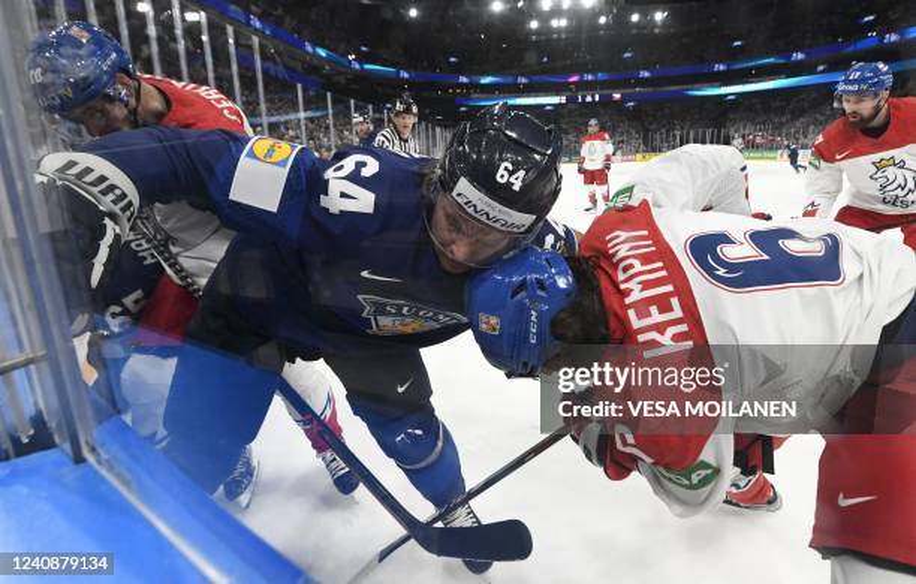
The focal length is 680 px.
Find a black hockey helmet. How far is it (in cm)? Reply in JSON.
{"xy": [503, 168], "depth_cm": 125.2}
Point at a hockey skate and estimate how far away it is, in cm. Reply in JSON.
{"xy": [466, 521], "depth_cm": 178.8}
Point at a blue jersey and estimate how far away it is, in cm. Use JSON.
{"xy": [310, 235], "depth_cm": 145.7}
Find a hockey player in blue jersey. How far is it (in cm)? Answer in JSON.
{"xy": [331, 273], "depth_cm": 150.4}
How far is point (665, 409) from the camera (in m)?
1.092
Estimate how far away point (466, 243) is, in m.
1.320
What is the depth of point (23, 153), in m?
0.926
